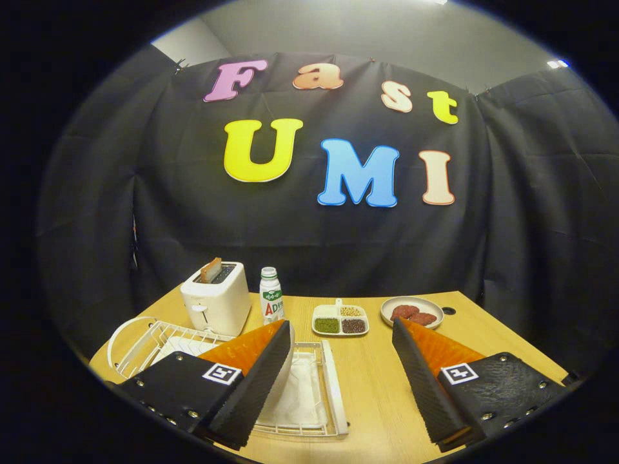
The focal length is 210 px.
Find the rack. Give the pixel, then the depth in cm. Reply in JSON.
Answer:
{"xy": [334, 386], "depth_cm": 19.5}

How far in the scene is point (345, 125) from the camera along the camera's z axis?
31.63 inches

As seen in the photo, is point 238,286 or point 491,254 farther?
point 491,254

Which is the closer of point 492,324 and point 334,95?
point 492,324

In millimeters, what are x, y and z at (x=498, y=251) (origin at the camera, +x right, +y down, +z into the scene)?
(943, 101, 745)

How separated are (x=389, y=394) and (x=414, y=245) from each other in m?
0.743

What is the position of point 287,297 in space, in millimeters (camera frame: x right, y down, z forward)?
(-80, 255, 693)

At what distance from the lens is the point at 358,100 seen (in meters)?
0.788

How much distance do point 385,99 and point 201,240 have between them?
3.691 ft

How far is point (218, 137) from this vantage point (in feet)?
2.507

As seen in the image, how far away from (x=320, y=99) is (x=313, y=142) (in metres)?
0.267

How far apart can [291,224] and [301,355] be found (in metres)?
0.564

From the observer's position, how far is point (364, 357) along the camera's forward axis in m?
0.389

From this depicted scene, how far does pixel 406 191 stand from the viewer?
2.781 feet

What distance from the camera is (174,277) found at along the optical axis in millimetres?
811

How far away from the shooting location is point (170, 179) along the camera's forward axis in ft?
2.490

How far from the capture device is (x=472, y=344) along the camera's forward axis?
0.350 m

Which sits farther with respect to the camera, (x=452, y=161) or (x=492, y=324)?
(x=452, y=161)
